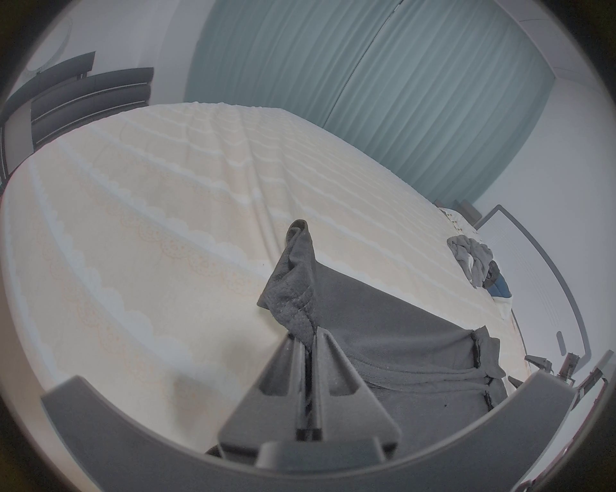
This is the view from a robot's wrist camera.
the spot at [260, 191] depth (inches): 9
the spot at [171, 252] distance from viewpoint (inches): 4
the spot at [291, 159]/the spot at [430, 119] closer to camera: spot at [291, 159]
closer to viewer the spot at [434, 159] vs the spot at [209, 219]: spot at [209, 219]
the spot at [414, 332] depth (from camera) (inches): 6
